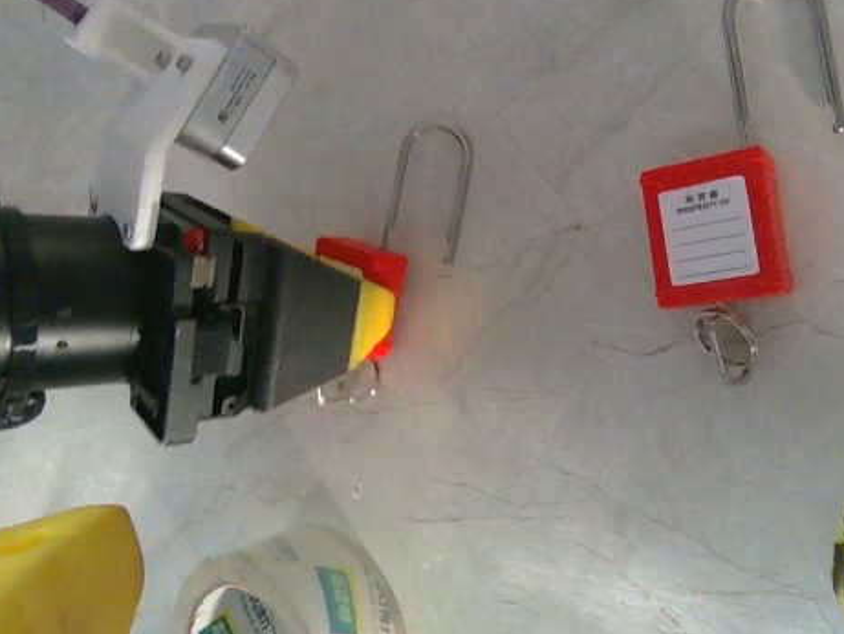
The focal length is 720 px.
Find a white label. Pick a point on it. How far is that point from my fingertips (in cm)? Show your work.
Where the fingertips would meet: at (484, 541), depth ≈ 9.3 cm
White label: at (707, 222), depth ≈ 22.1 cm
Ahead = object depth - fingertip depth = 22.1 - 9.3 = 12.8 cm
Right of the fingertips ≈ 7.1 cm
Down from the fingertips ≈ -5.0 cm
Total distance = sqrt(ahead^2 + right^2 + down^2) = sqrt(12.8^2 + 7.1^2 + (-5.0)^2) = 15.5 cm
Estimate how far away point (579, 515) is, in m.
0.267
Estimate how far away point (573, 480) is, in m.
0.268
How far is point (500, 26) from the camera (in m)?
0.287
